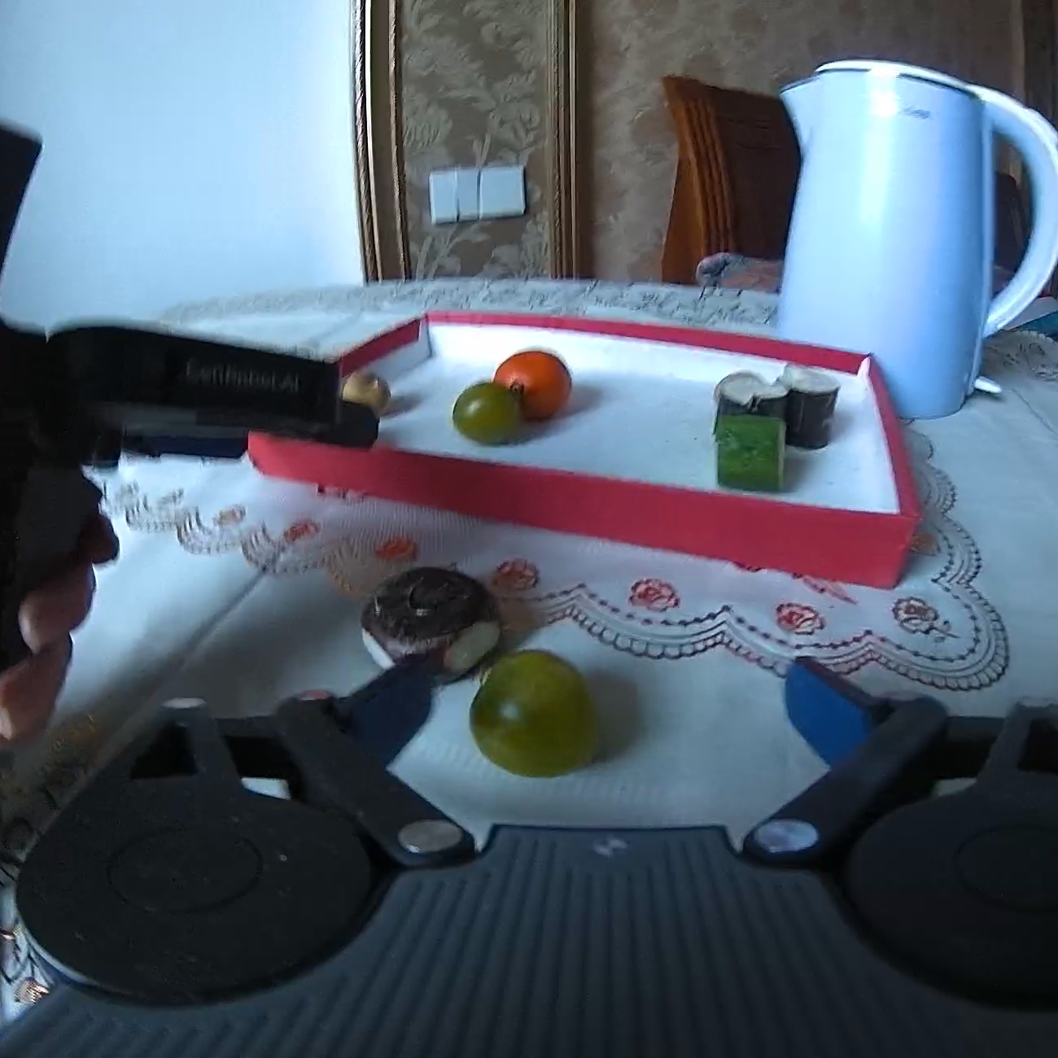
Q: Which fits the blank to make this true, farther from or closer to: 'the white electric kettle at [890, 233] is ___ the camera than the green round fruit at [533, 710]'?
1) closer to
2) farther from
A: 2
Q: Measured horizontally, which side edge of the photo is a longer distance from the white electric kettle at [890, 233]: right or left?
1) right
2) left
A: 2
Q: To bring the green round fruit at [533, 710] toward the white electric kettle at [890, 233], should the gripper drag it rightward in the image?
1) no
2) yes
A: 2
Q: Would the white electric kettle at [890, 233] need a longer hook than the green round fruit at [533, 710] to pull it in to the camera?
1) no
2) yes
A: 2
